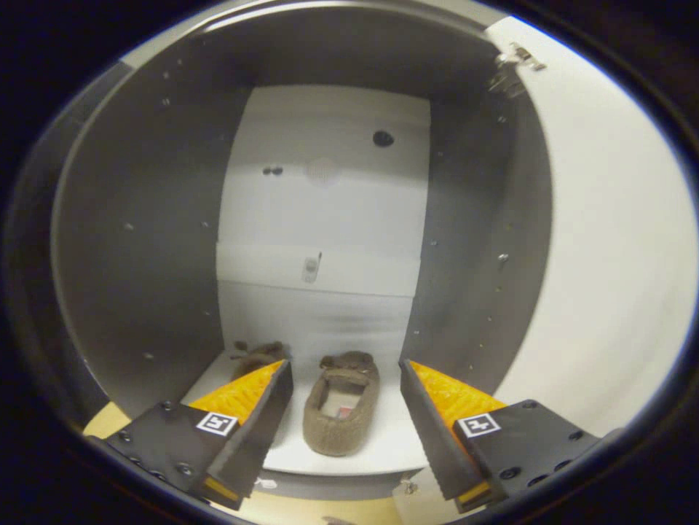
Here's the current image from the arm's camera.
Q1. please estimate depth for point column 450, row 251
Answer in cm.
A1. 26.2 cm

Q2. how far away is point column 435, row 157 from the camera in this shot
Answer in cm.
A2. 32.1 cm

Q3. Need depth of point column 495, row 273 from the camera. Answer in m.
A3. 0.170 m

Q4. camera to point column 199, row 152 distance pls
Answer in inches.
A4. 9.7 in

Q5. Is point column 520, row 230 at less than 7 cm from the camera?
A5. No

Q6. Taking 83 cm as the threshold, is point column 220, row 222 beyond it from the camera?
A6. No

